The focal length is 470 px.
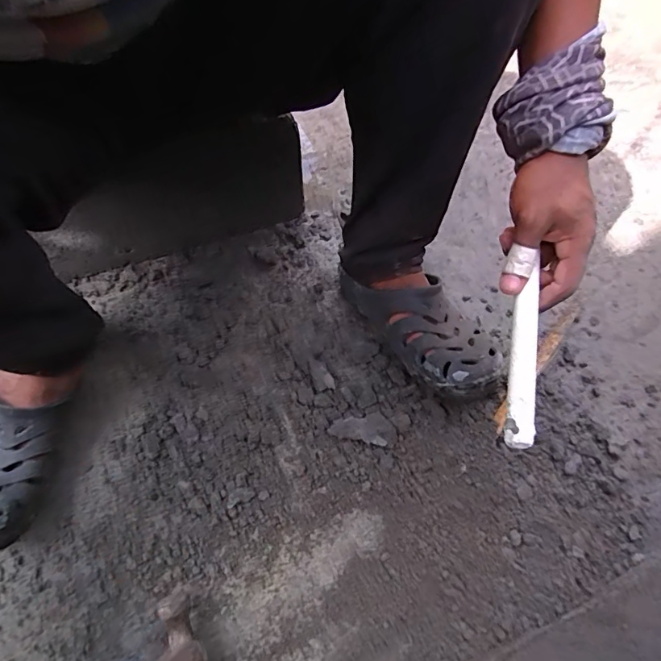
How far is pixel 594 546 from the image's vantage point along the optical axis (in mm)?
513

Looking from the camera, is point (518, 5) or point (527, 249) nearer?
point (518, 5)

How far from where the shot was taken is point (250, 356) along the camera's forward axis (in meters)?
0.642

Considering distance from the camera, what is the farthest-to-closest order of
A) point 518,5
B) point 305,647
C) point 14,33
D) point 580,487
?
point 580,487 > point 305,647 > point 518,5 > point 14,33

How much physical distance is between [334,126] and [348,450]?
0.601 m

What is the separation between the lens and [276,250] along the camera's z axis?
2.398ft

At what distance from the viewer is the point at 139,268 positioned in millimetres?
703

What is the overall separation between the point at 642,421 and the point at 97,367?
71.3 cm

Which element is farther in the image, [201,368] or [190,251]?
[190,251]

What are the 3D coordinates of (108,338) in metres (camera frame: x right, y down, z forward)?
(-0.306, 0.012, 0.654)

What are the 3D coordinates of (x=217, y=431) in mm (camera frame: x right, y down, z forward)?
(-140, 125, 586)

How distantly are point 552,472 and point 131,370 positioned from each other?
0.542 metres

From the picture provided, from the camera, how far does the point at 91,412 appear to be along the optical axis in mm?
605

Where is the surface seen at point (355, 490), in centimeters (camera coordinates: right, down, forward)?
(3.0, 18.6, 55.2)

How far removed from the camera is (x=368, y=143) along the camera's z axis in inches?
17.90

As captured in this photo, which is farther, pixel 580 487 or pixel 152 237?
pixel 152 237

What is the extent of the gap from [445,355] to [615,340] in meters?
0.295

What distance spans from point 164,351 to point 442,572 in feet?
1.429

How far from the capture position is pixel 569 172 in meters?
0.385

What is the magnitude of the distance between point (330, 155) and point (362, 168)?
37.8 cm

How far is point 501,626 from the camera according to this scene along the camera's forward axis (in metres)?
0.469

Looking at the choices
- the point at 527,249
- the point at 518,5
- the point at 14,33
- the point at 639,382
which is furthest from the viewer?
the point at 639,382

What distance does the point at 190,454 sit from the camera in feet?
1.873
